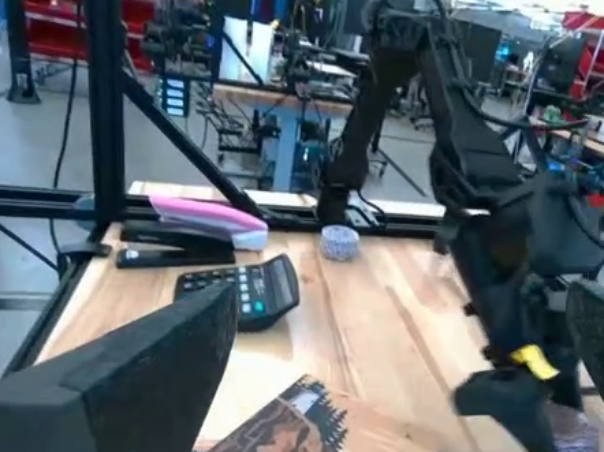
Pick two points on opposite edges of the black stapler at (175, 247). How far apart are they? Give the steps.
Real size ≈ 5.9 cm
Edges: (175, 224), (175, 265)
Apparent size = 265 - 224 = 41 px
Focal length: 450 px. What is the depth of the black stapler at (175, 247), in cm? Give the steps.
Depth = focal length · real size / apparent size = 450 · 5.9 / 41 = 64.8 cm
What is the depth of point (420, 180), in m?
3.526
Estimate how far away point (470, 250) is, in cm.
38.2
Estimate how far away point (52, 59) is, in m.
4.439
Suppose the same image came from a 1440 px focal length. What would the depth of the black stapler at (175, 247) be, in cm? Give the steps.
Depth = focal length · real size / apparent size = 1440 · 5.9 / 41 = 207.2 cm
